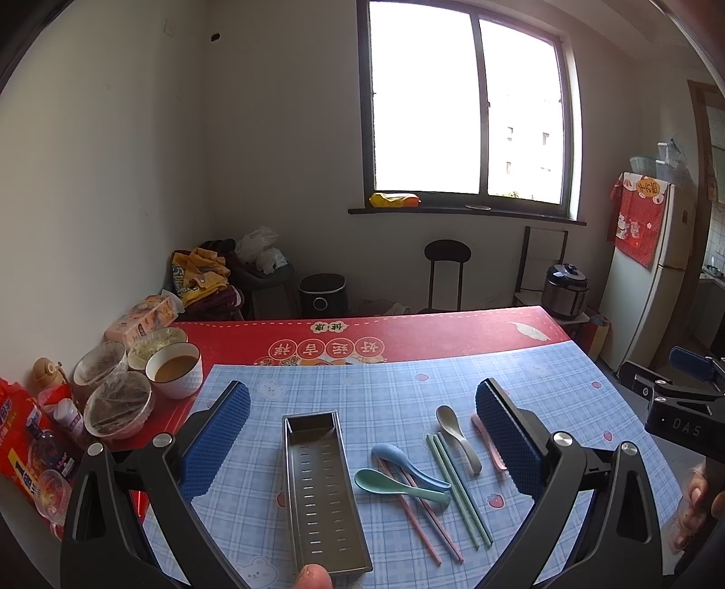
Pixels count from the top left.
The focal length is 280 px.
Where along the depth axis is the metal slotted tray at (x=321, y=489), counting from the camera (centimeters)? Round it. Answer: The range from the camera to the metal slotted tray at (x=321, y=489) is 35 cm.
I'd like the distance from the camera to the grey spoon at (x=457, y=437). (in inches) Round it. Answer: The grey spoon at (x=457, y=437) sits 16 in from the camera.
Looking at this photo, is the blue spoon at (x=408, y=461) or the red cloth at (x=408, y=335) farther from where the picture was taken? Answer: Of the two, the blue spoon at (x=408, y=461) and the red cloth at (x=408, y=335), the farther is the red cloth.
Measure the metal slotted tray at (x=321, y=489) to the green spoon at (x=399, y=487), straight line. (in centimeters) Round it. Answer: The estimated distance from the green spoon at (x=399, y=487) to the metal slotted tray at (x=321, y=489) is 12 cm.
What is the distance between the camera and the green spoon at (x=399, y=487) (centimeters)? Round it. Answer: The distance from the camera to the green spoon at (x=399, y=487) is 35 cm.
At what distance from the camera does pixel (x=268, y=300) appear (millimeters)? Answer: The camera is separated from pixel (x=268, y=300) by 1471 mm.
